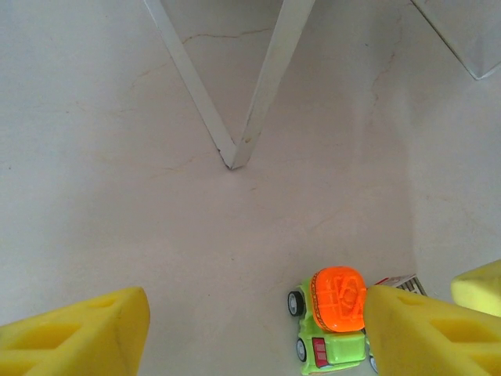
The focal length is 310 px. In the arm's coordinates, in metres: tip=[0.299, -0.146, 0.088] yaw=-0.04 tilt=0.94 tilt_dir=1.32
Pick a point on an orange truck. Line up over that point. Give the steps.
Orange truck: pixel (333, 312)
Where the gripper would land: (216, 318)
Gap right in the image ~ 0.048 m
Gap up in the image ~ 0.001 m
Image right, in the arm's axes = (cos(yaw), sin(yaw)) = (cos(-0.04), sin(-0.04)) = (0.999, -0.040)
Image up, in the arm's axes = (-sin(yaw), cos(yaw)) = (0.040, 0.999)
Move = gap right * image right + gap up * image up = 0.048 * (0.999, -0.040) + 0.001 * (0.040, 0.999) = (0.048, -0.001) m
New position = tip + move = (0.299, -0.146) + (0.048, -0.001) = (0.347, -0.147) m
Distance to move = sqrt(0.048**2 + (-0.001)**2) = 0.048 m
Lined up before the move (within 0.02 m)? 0.048 >= 0.02, so no
